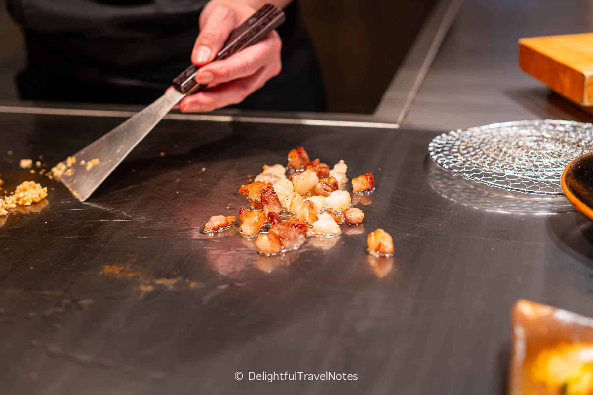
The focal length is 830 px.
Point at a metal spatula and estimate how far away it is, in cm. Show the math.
Position in the image: (153, 114)
Opposite edges: (68, 187), (277, 8)
Size in the image = √((277 − 68)² + (187 − 8)²) = 275 px
True size ≈ 23.4 cm
Distance = focal length × true size / size in the image = 830 × 23.4 / 275 = 70.6 cm
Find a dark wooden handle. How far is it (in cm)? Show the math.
Position in the image: (235, 43)
Opposite edges: (177, 89), (280, 9)
Size in the image = √((280 − 177)² + (89 − 9)²) = 130 px
True size ≈ 11.6 cm
Distance = focal length × true size / size in the image = 830 × 11.6 / 130 = 74.1 cm
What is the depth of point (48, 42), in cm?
91.1
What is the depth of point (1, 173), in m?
0.719
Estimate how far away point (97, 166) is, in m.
0.687
